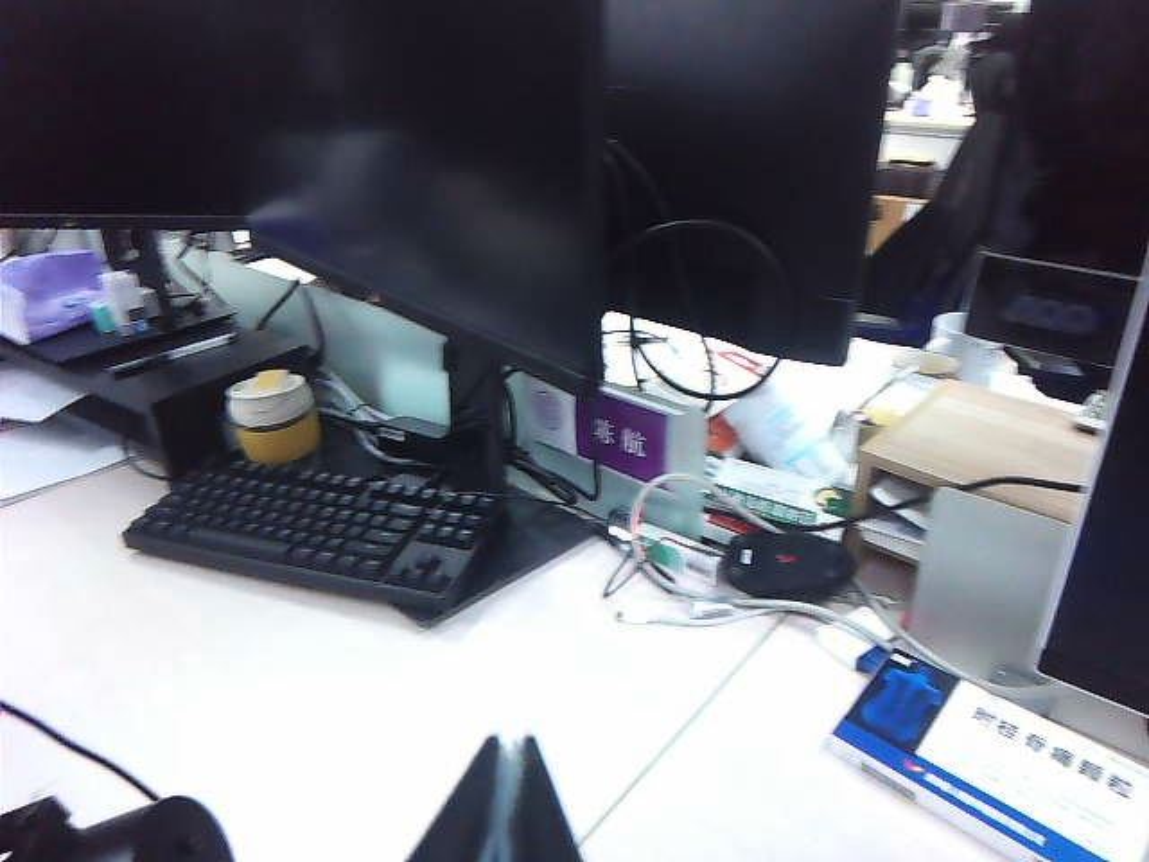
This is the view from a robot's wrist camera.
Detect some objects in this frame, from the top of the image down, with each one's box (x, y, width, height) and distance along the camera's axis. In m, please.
black computer monitor: [607, 0, 291, 363]; 0.672 m
black computer monitor: [250, 0, 353, 391]; 0.579 m
black computer monitor: [0, 0, 293, 228]; 0.892 m
black computer monitor: [968, 0, 181, 368]; 0.645 m
purple tissue pack: [0, 250, 102, 95]; 0.989 m
black computer monitor: [1039, 277, 110, 438]; 0.399 m
yellow and white cup: [226, 370, 94, 93]; 0.861 m
white cable: [316, 370, 106, 97]; 1.040 m
purple name plate: [576, 393, 94, 88]; 0.775 m
black keyboard: [124, 462, 380, 150]; 0.755 m
black computer mouse: [718, 530, 137, 70]; 0.727 m
white cable: [641, 566, 248, 82]; 0.702 m
blue and white box: [829, 652, 320, 210]; 0.529 m
blue plastic part: [860, 664, 83, 79]; 0.593 m

